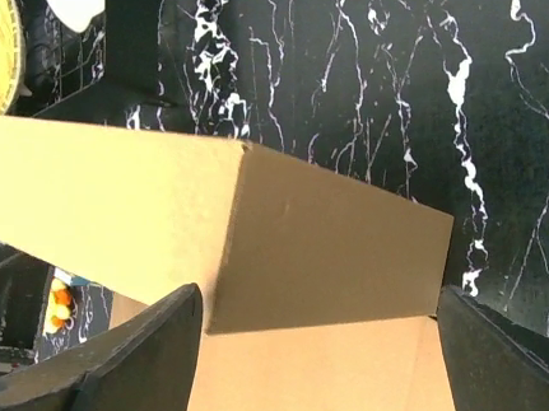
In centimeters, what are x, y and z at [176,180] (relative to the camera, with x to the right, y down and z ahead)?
(-3.2, -0.8, 17.2)

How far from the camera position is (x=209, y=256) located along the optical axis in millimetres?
157

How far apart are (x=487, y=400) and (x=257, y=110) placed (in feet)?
1.071

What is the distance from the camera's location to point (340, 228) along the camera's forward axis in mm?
198

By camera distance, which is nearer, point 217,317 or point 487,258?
point 217,317

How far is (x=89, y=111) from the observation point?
0.463 metres

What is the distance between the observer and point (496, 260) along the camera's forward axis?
0.270m

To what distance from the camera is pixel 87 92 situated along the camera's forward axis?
0.423m

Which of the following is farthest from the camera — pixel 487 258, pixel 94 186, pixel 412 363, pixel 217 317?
pixel 412 363

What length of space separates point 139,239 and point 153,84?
292 mm

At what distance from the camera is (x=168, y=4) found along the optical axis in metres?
0.485

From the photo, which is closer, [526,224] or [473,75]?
[526,224]

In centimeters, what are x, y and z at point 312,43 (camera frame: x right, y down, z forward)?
(2.9, -11.8, 37.1)

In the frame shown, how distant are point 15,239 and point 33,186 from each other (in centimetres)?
2.5

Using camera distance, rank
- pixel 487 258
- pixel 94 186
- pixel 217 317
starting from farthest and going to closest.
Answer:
pixel 487 258 → pixel 94 186 → pixel 217 317

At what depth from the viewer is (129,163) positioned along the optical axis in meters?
0.189

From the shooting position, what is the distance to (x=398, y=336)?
0.301 metres

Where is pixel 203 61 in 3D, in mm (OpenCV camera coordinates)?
(-61, -124, 447)

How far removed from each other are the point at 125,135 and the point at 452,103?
19.6cm

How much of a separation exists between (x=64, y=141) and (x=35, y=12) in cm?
51.2

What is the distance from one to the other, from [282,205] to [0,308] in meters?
0.249

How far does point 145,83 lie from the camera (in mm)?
435

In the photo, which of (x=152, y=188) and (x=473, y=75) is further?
(x=473, y=75)
